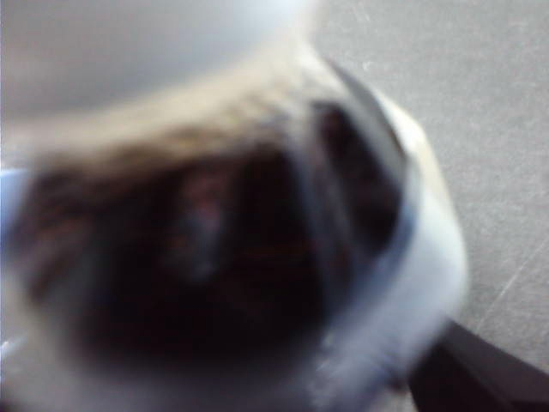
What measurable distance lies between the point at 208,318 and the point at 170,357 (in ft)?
0.072

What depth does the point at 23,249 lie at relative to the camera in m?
0.189

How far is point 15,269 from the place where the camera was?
0.177 metres

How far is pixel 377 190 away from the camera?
8.60 inches

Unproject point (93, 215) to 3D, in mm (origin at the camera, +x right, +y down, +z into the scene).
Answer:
(-101, 6, 209)

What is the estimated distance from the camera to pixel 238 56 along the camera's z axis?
1.055 feet

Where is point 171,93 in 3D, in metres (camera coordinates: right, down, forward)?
(-0.083, -0.084, 0.293)

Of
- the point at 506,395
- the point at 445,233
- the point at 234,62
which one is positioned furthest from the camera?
the point at 234,62

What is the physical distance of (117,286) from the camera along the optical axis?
0.161 metres

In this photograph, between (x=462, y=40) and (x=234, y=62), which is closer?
(x=234, y=62)

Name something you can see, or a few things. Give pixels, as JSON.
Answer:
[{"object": "bottle", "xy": [223, 232]}]

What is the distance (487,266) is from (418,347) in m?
0.154

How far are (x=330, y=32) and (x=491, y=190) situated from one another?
10.13 inches

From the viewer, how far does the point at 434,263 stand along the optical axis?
0.757ft

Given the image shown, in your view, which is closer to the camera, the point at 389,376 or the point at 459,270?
the point at 389,376

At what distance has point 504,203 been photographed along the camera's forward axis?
0.252m

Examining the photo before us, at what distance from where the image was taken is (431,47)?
1.255 ft

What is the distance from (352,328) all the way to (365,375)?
1.7 centimetres
